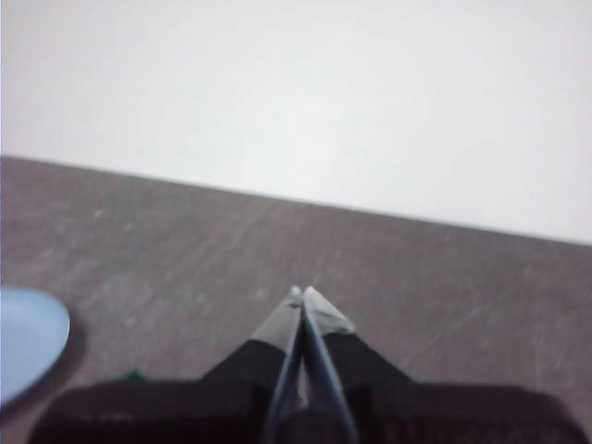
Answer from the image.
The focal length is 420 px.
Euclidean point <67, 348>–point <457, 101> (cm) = 68
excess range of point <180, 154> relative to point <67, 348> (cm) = 44
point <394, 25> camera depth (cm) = 69
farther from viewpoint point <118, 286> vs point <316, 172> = point <316, 172>
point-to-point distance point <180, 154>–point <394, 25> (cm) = 49
